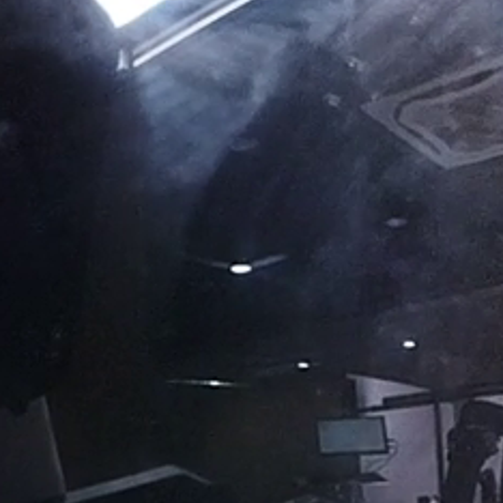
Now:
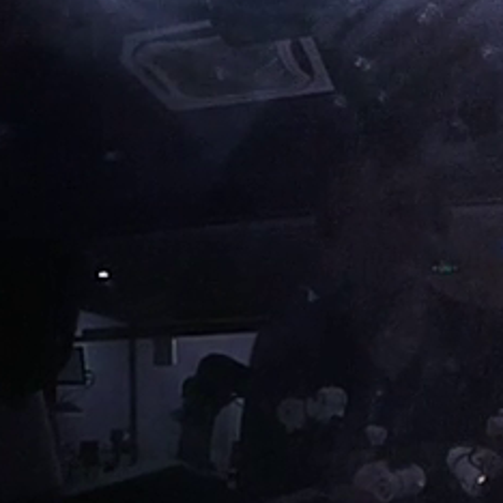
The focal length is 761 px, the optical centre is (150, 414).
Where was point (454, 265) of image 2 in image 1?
moved
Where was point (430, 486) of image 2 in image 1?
moved
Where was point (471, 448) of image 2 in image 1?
moved
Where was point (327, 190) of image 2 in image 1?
moved
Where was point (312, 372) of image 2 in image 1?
moved
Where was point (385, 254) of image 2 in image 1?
moved
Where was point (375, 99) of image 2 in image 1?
moved
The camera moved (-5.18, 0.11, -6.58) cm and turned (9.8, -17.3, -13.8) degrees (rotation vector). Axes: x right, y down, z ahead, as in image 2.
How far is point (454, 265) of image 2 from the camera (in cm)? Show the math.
Match in image 1: it moved, so can't triangulate
Estimated depth ~ 4.8 cm
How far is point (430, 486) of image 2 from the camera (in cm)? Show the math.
Match in image 1: it moved, so can't triangulate
Estimated depth ~ 5.3 cm
